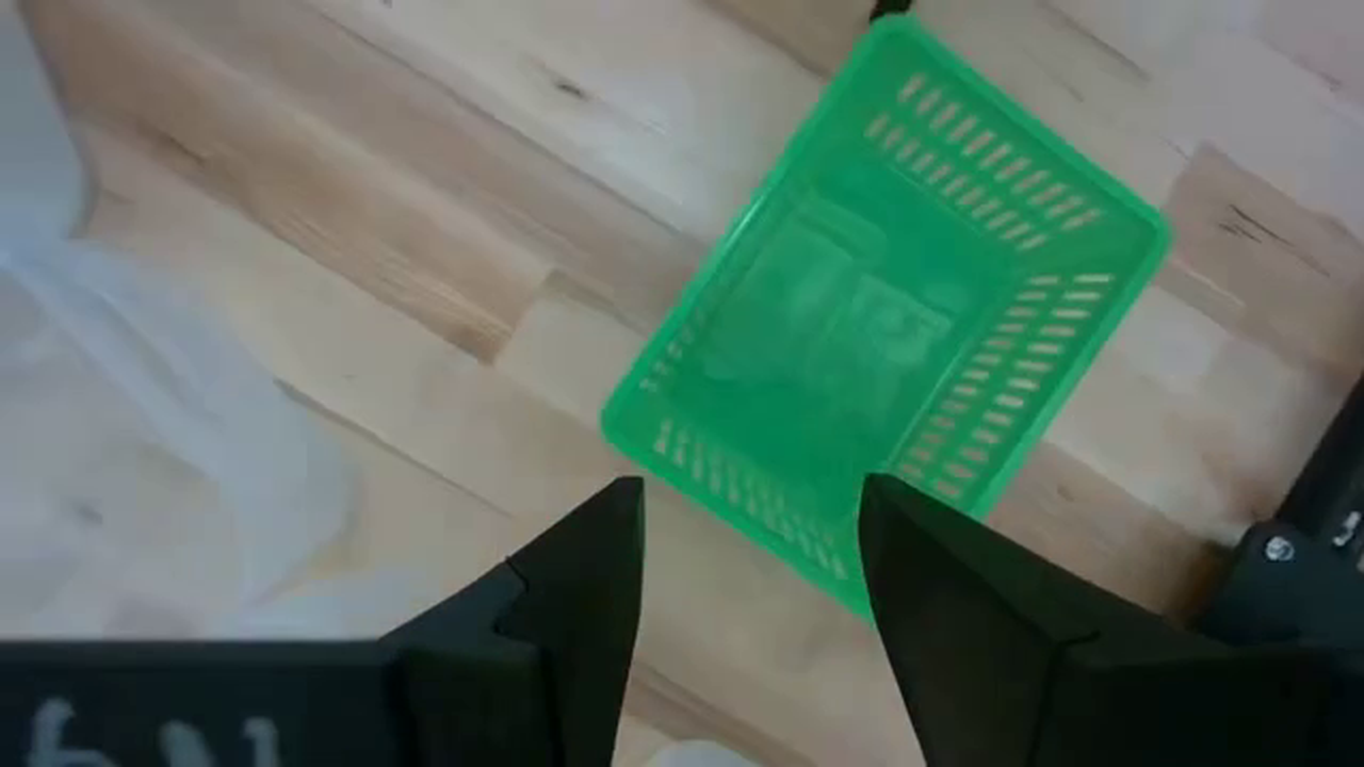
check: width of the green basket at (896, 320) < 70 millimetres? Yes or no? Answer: no
